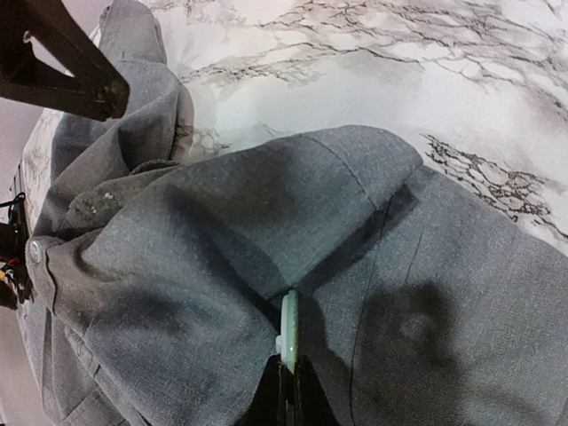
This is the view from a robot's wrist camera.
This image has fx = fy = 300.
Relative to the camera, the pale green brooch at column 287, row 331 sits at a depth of 9.0 cm.
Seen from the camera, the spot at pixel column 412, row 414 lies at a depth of 10.0 cm.
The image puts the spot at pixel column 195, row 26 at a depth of 23.6 cm.
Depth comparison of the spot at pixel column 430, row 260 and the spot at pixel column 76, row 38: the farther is the spot at pixel column 430, row 260.
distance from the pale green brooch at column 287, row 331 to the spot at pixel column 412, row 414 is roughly 7.1 cm
